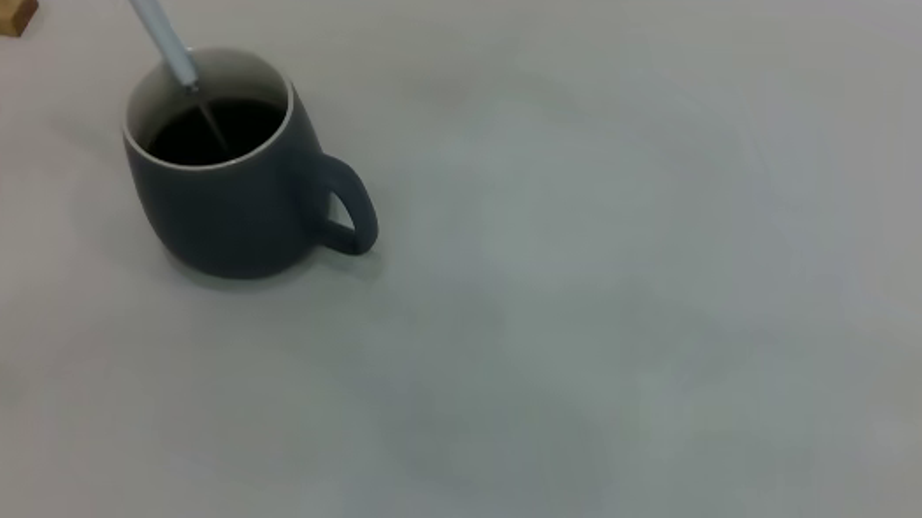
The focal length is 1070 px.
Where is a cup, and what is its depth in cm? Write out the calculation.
Pixel: (248, 215)
Edges: (142, 205), (315, 137)
Apparent span = sqrt((315 - 142)^2 + (205 - 137)^2) = 186 px
Physical span: about 9.1 cm
Distance = focal length * physical span / apparent span = 1070 * 9.1 / 186 = 52.3 cm
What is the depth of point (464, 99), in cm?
64.0
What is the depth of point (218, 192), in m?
0.51
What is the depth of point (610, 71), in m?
0.65
